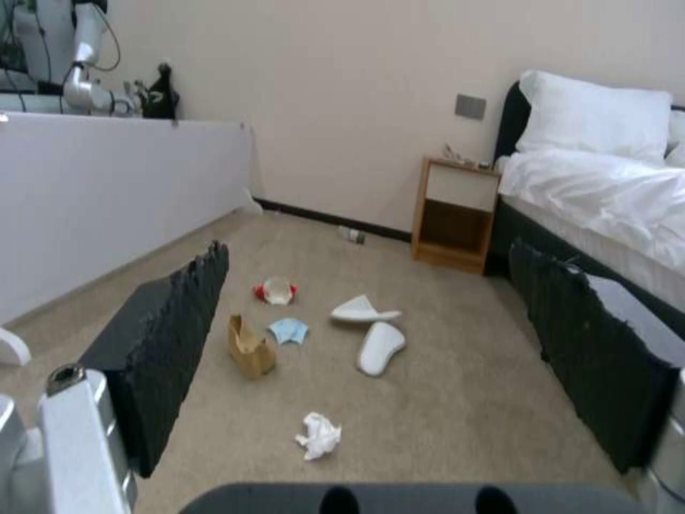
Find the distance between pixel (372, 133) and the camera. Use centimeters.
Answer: 220.1 centimeters
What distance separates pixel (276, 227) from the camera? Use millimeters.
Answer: 2072 millimeters
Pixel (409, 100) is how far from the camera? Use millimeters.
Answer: 2133 millimeters
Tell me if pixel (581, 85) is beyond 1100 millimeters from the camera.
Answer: yes
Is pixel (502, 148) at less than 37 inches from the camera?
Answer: no
